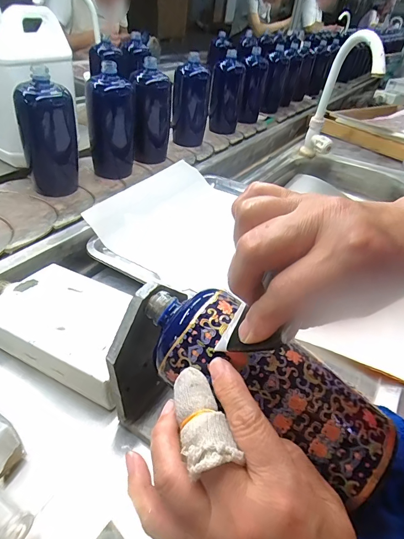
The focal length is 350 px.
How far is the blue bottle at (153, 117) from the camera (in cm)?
71.9
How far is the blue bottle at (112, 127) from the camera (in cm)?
65.8
